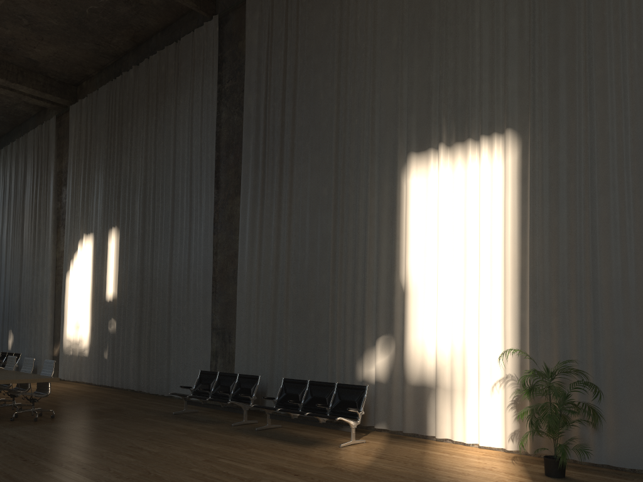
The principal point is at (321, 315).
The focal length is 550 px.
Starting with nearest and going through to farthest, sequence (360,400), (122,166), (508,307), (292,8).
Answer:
(508,307) → (360,400) → (292,8) → (122,166)

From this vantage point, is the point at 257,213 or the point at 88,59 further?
the point at 88,59

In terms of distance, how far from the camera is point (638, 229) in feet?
21.2

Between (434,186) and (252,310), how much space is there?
457 cm

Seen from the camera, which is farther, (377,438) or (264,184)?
(264,184)

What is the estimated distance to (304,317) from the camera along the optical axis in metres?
10.1

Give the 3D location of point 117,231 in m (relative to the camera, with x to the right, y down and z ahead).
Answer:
(-5.56, -2.28, 15.00)

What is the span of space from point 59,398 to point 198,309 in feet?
12.7

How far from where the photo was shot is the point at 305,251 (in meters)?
10.2

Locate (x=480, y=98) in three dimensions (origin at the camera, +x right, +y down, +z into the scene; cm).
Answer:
(227, -310, 788)

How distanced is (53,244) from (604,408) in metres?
17.0

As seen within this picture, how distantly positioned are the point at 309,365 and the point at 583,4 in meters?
6.70

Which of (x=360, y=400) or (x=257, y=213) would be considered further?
(x=257, y=213)

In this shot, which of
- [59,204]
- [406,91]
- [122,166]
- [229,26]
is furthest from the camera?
[59,204]

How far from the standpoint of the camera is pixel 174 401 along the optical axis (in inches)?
495

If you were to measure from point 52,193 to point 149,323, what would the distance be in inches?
301

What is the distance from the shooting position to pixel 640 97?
21.4 feet

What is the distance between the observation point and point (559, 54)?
7.16 metres

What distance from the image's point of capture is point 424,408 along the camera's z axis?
8.28m

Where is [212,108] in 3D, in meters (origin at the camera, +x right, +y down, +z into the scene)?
(-2.43, -4.62, 12.32)

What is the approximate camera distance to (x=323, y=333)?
9.78 meters

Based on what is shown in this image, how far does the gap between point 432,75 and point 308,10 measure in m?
3.39

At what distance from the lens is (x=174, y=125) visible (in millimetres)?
13262
